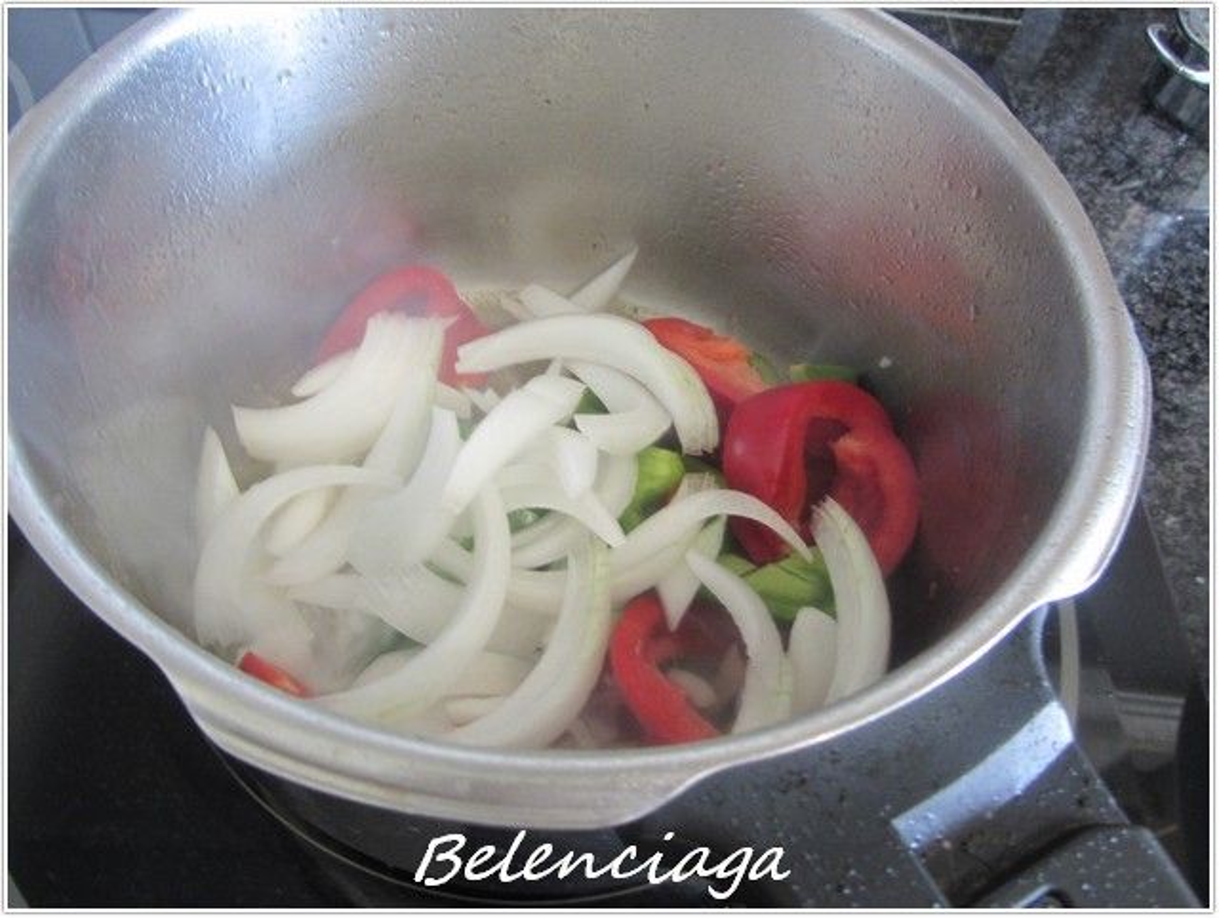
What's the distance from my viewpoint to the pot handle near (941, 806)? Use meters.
0.39
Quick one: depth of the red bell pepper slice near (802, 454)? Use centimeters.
49
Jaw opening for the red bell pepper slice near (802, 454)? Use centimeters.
5
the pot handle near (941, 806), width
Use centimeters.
4
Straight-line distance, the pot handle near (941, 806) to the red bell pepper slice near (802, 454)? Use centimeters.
13
